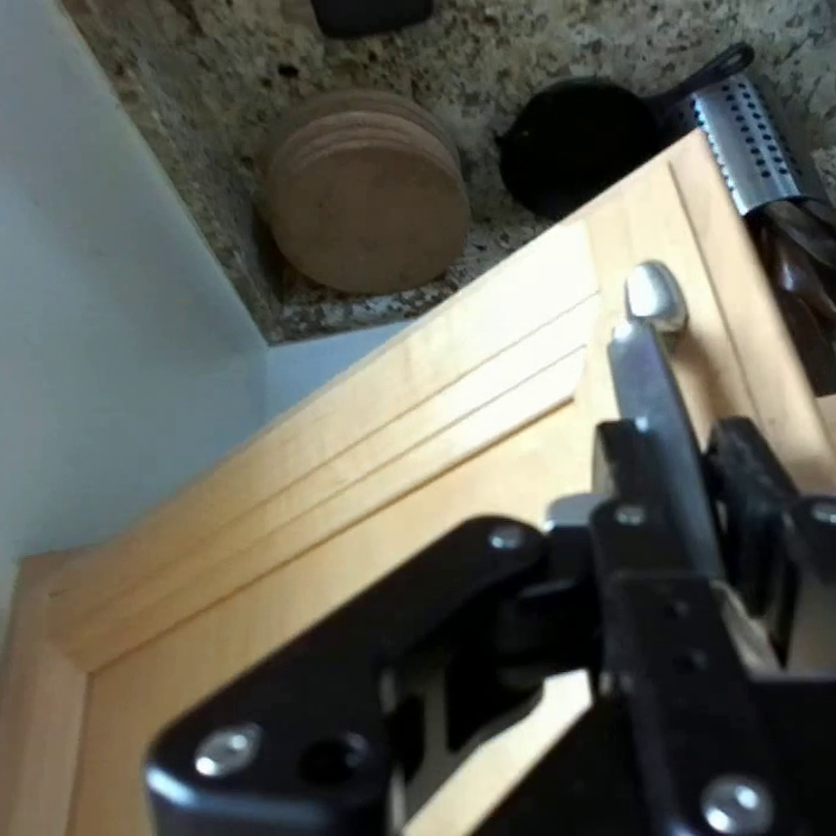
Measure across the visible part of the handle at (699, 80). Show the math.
True size ≈ 10.3 cm
Opposite edges: (652, 111), (752, 47)
Apparent size = √((752 − 652)² + (111 − 47)²) = 119 px
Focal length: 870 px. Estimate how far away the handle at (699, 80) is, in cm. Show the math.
Depth = focal length × true size / apparent size = 870 × 10.3 / 119 = 75.3 cm
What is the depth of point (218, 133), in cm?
79.0
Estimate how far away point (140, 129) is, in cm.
66.7
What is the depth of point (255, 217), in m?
0.85
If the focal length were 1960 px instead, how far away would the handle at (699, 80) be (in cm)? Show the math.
Depth = focal length × true size / apparent size = 1960 × 10.3 / 119 = 169.6 cm
